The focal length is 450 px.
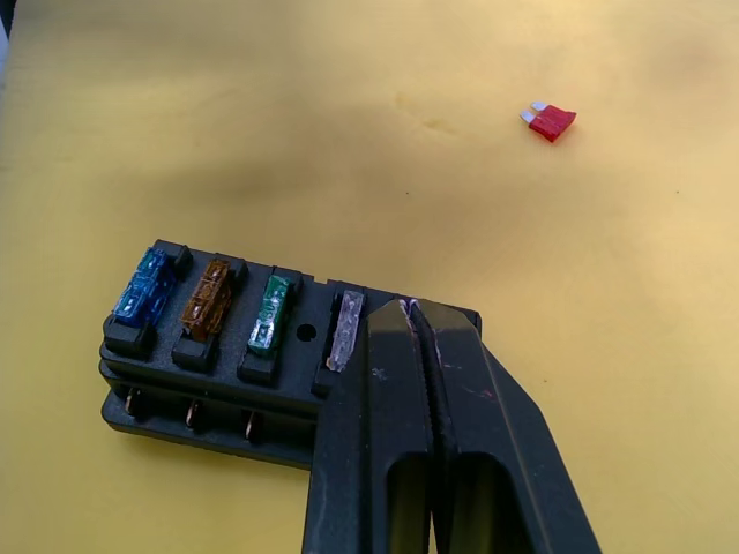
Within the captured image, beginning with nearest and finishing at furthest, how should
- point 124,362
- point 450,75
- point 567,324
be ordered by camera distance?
point 124,362, point 567,324, point 450,75

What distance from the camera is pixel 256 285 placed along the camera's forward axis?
0.117 m

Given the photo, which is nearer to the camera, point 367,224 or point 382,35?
point 367,224

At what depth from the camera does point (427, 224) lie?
0.514 ft

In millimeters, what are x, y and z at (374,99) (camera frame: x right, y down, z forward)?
(2, -72, 186)

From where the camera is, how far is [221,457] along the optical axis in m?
0.117

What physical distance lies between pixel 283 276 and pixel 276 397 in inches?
1.19

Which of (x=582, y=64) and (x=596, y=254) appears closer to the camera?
(x=596, y=254)

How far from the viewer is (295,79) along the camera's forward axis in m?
0.187

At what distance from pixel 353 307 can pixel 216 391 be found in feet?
0.125

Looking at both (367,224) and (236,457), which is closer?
(236,457)

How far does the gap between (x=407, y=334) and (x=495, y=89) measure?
0.154 metres

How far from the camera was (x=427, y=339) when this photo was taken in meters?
0.078

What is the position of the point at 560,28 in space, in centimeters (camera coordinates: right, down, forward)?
(9.5, -12.3, 22.3)

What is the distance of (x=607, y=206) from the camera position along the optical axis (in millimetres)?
168

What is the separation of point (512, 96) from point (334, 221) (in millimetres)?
102

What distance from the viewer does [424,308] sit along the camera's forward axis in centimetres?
9.8

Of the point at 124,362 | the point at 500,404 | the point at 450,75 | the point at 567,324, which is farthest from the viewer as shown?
the point at 450,75

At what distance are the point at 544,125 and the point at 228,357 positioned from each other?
0.150 metres

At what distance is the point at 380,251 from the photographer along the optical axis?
14.9 centimetres

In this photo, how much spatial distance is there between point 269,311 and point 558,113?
14.6 cm

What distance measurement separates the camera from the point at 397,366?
68 mm

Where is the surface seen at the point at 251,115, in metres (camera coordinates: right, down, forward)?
(-0.046, -0.061, 0.175)
